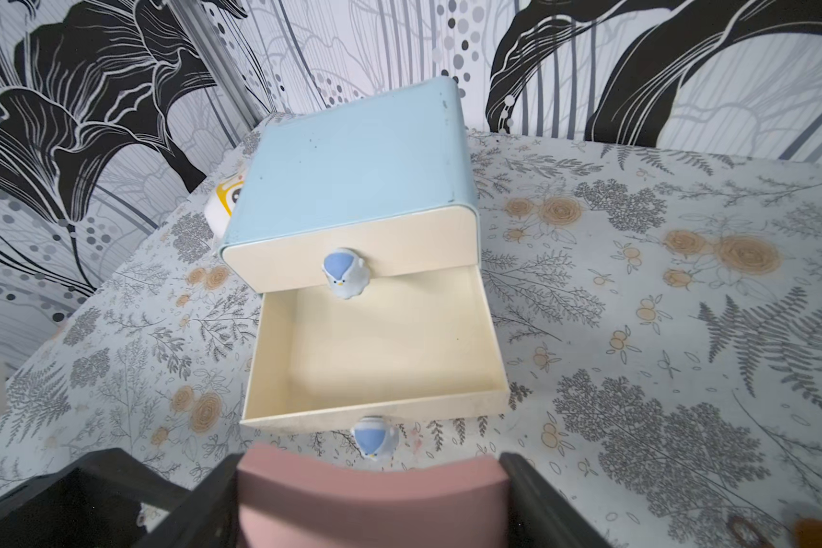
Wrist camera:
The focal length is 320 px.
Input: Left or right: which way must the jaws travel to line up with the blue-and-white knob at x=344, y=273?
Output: left
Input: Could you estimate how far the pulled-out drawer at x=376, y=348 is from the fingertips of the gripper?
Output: 0.159 meters
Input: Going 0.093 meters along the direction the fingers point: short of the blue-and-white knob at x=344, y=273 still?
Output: yes
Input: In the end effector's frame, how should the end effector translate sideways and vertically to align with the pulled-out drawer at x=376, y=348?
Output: right: 0.001 meters and down: 0.066 meters
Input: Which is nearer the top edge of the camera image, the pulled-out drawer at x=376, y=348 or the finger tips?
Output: the pulled-out drawer at x=376, y=348
